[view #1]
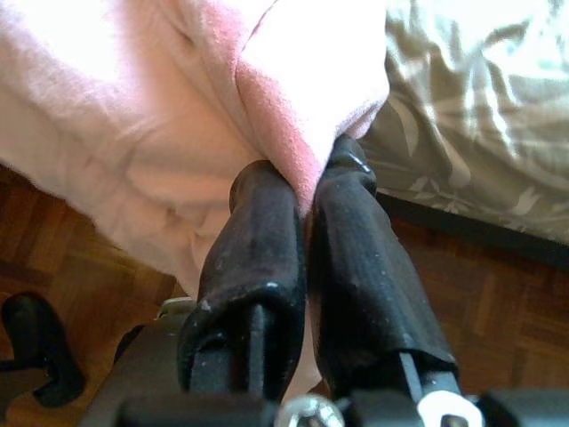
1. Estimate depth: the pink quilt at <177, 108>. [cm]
10.1 cm
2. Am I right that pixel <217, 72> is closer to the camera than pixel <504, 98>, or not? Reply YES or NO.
YES
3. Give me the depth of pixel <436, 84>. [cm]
26.5 cm
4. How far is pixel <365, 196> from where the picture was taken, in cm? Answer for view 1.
6.6 cm
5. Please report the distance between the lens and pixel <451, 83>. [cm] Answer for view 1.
26.5 cm
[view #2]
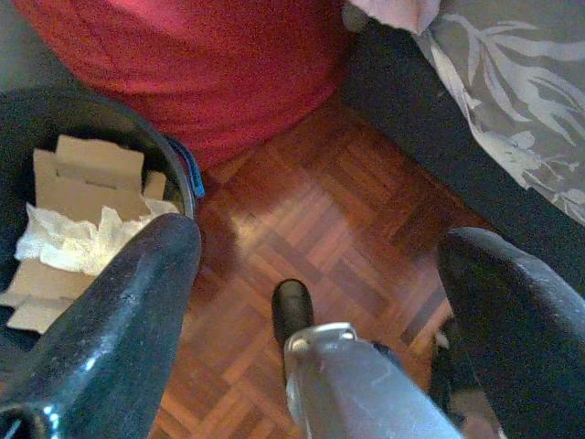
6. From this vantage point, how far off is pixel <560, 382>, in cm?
6.0 cm
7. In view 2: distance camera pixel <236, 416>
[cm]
63.2 cm
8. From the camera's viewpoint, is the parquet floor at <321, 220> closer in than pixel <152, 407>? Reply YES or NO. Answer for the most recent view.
NO
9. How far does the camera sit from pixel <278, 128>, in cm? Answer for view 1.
6.9 cm
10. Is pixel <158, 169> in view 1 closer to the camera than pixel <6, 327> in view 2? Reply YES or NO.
YES
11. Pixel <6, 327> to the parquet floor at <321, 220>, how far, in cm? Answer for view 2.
48.0 cm
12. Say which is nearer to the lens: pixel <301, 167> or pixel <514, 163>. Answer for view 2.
Pixel <514, 163>
